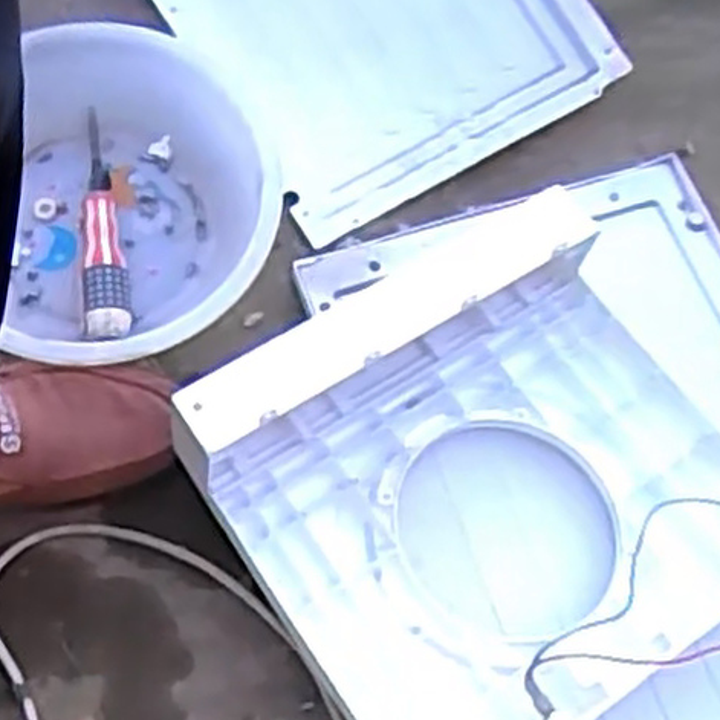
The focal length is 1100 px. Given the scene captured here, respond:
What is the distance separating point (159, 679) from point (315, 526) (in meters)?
0.135

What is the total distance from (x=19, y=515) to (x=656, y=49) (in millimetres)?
600

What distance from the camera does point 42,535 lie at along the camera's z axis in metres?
0.714

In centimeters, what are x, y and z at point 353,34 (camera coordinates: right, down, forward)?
(-0.5, -25.9, 86.5)

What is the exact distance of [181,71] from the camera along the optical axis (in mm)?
774

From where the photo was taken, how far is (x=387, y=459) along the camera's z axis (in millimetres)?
717

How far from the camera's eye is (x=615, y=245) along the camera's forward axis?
0.803 metres

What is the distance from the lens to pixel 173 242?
0.804 metres

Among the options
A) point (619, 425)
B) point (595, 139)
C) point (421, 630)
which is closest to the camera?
point (421, 630)

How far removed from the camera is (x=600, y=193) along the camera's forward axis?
2.663 feet

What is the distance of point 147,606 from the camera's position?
70.3 centimetres

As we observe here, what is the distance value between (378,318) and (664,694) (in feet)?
0.920

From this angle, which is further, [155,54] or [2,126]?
[155,54]

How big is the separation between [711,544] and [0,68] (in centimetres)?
50.4

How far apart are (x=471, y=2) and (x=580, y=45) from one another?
0.299ft

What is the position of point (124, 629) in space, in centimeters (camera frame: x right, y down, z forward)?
(-14.9, 17.0, 69.5)

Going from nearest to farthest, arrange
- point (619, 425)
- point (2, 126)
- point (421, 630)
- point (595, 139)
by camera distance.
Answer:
1. point (2, 126)
2. point (421, 630)
3. point (619, 425)
4. point (595, 139)

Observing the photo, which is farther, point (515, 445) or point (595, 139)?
point (595, 139)

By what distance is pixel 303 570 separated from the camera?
66.9 centimetres

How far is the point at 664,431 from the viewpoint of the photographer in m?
0.737

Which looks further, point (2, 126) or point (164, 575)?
point (164, 575)

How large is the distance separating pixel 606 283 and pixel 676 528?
18.7 cm

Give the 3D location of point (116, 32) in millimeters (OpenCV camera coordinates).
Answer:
(-175, -235, 769)
